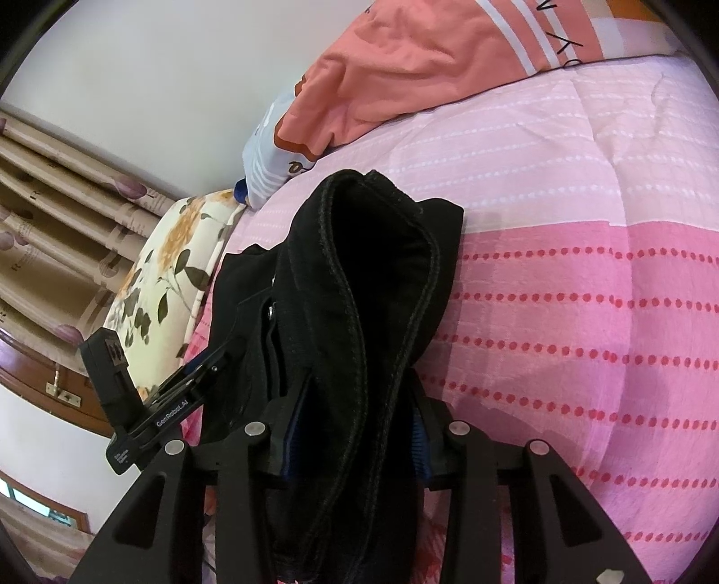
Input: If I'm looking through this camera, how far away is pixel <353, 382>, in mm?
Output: I'd say 78 millimeters.
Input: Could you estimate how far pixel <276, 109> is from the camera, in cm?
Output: The camera is 31.6 centimeters from pixel <276, 109>.
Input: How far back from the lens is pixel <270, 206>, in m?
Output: Somewhere near 0.343 meters.
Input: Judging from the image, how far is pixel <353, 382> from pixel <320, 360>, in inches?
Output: About 0.6 inches, straight-line.
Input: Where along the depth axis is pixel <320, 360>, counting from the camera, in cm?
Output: 8.8 centimeters from the camera.
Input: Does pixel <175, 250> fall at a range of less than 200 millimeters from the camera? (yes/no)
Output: no
